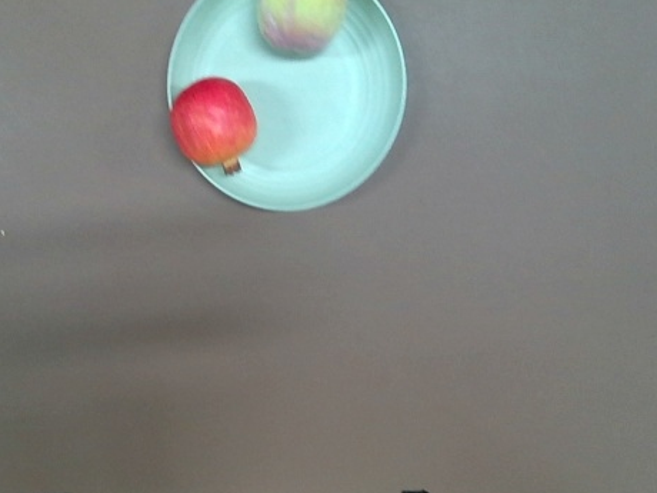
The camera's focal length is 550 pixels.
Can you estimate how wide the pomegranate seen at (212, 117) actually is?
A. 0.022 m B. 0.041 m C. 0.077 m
C
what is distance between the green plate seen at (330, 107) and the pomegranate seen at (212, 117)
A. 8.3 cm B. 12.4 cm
B
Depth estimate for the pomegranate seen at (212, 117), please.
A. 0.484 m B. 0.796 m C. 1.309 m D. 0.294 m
A
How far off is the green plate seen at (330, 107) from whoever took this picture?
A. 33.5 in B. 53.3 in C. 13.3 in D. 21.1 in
D
